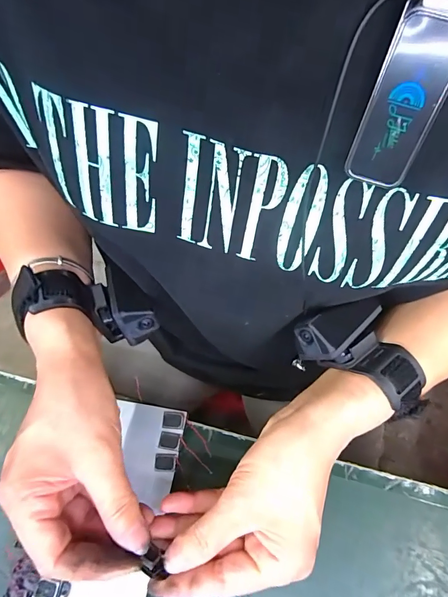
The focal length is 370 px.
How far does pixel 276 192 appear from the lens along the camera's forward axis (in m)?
0.199

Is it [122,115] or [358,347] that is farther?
[358,347]

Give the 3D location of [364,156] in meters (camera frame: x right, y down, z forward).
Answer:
(0.061, -0.061, 0.166)

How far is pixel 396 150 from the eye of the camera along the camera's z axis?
0.161 m

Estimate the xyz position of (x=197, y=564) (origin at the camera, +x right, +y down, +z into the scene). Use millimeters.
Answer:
(-15, 154, 204)

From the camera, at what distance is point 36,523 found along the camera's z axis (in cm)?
18.8

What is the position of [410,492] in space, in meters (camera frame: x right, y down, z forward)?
(0.141, 0.147, 0.265)

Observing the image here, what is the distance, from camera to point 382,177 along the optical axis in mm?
170

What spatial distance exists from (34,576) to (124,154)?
294 mm

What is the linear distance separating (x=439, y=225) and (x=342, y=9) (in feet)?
0.340

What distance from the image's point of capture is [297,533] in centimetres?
19.6

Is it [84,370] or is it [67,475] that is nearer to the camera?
[67,475]

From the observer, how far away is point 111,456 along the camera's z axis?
0.214 metres

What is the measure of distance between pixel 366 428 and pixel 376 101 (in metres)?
0.182

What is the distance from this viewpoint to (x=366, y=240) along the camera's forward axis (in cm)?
19.6

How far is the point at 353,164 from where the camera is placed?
0.169 metres

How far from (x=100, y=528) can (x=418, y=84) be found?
28.3 centimetres

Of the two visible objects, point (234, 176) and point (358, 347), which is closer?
point (234, 176)

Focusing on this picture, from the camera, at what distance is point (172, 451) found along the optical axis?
0.284 m

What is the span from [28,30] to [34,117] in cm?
3.7

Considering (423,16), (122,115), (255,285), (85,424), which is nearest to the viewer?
(423,16)

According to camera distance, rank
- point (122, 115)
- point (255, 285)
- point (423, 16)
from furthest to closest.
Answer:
1. point (255, 285)
2. point (122, 115)
3. point (423, 16)

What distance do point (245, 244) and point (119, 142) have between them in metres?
0.084
